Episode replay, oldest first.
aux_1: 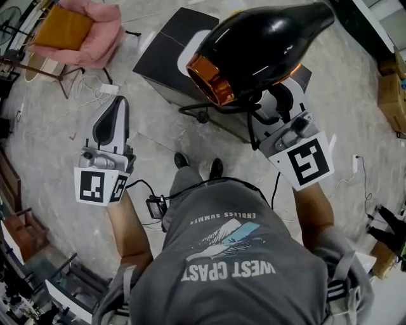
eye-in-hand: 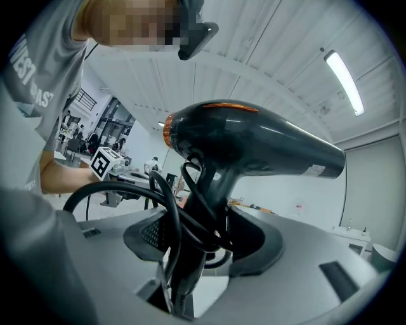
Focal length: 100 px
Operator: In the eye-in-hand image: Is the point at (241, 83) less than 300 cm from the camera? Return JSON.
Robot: {"answer": true}
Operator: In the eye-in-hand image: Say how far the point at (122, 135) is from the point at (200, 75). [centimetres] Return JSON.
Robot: {"answer_cm": 571}
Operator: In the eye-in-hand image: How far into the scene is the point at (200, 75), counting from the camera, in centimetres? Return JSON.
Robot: {"answer_cm": 138}
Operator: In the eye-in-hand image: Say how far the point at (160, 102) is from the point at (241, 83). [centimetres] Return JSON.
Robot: {"answer_cm": 219}
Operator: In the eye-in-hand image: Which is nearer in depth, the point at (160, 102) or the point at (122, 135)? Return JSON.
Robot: {"answer": "point at (160, 102)"}
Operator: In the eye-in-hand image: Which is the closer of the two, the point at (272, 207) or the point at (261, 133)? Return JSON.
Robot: {"answer": "point at (261, 133)"}
